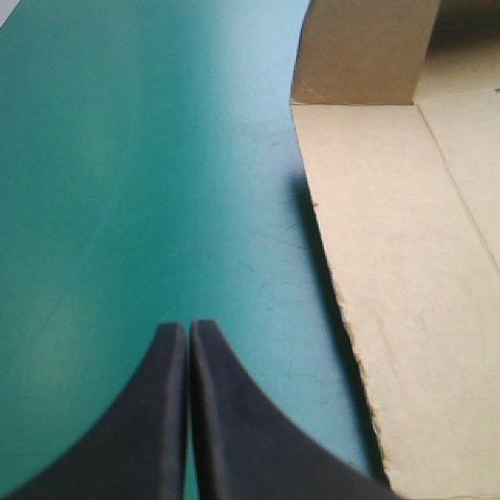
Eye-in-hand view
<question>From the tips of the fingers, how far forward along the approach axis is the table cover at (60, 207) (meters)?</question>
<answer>It's 0.27 meters.</answer>
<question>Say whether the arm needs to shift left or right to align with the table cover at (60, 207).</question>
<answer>Left for the table cover at (60, 207).</answer>
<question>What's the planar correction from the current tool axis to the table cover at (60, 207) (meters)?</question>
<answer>You'd move 0.09 meters to the left and 0.06 meters down.</answer>
